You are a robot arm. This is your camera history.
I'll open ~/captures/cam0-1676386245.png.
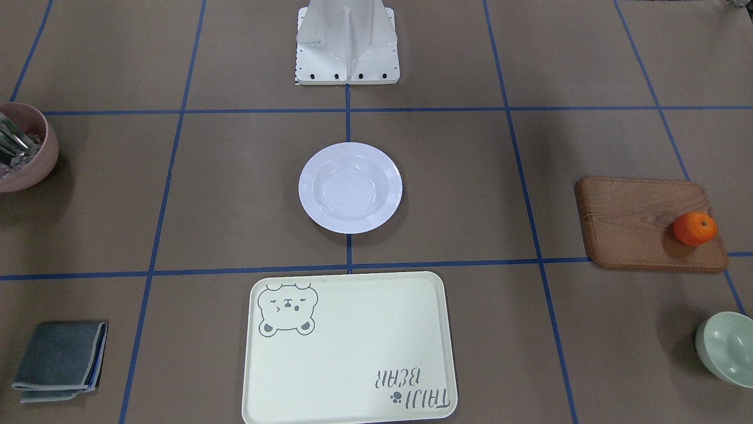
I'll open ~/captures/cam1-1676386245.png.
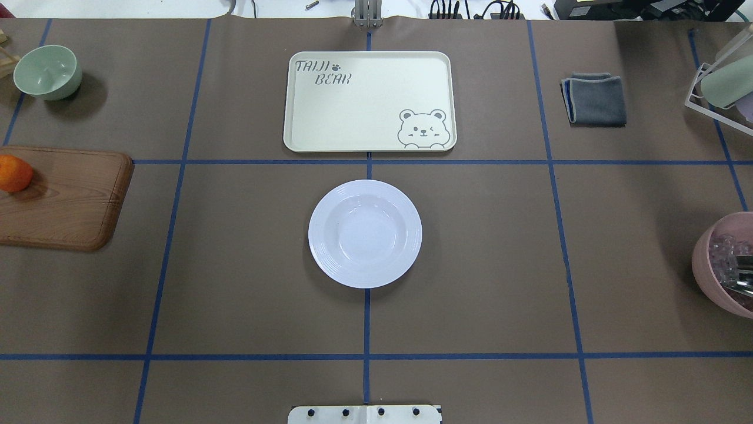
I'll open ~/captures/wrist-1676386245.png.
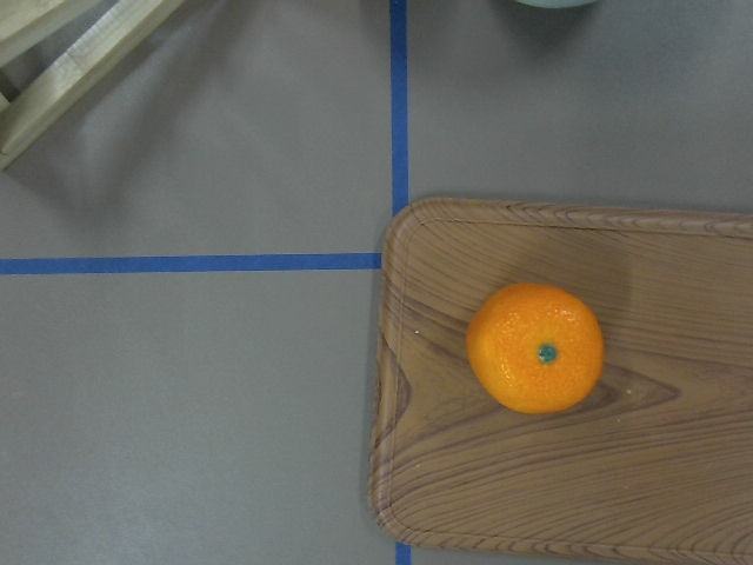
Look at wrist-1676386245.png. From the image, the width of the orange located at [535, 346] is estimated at 0.071 meters.
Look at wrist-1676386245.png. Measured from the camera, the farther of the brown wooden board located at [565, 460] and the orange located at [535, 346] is the brown wooden board.
